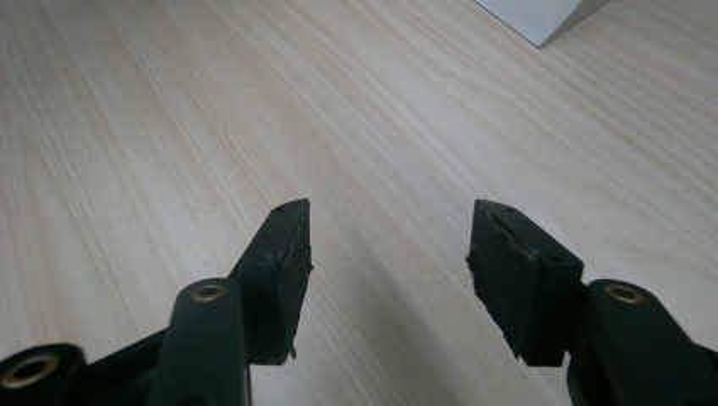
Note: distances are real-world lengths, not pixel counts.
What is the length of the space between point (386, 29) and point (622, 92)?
0.393 feet

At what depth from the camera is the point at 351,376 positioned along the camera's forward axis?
0.133m

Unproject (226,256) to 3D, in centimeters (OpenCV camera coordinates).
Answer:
(-5.6, 2.3, 15.5)

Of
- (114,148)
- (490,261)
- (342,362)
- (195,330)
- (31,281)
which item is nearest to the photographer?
(195,330)

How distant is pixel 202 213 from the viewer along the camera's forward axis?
163mm

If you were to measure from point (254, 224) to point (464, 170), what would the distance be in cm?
9.5

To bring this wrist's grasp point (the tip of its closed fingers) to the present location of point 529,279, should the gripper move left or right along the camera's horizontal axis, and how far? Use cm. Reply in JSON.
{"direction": "right", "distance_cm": 2.4}

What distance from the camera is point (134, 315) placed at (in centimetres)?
14.8

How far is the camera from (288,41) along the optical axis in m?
0.200

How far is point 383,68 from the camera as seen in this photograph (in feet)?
0.618

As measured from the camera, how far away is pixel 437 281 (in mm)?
145

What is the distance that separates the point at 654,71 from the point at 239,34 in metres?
0.214

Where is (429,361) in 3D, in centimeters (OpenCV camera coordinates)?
(2.6, 5.8, 13.4)

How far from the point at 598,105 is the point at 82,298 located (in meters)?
0.244

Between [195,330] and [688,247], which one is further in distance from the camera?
[688,247]

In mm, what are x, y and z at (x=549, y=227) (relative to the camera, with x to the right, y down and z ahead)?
(78, 10, 150)

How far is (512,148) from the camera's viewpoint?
0.165 metres

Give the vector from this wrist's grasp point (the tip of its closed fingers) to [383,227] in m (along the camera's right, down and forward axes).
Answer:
(0.002, 0.004, 0.042)

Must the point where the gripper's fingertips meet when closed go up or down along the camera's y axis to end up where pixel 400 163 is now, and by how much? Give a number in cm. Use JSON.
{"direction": "up", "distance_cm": 2.4}

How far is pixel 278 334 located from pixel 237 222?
96 millimetres

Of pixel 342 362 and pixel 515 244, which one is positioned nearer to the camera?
pixel 515 244

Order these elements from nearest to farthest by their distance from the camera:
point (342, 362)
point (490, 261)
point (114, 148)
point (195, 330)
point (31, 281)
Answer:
point (195, 330) → point (490, 261) → point (342, 362) → point (31, 281) → point (114, 148)

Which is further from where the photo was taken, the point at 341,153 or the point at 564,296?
the point at 341,153

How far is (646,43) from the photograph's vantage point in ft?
0.603

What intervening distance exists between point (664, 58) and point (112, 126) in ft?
0.910

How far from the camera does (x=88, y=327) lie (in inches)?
5.80

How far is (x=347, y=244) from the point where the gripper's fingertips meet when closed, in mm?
44
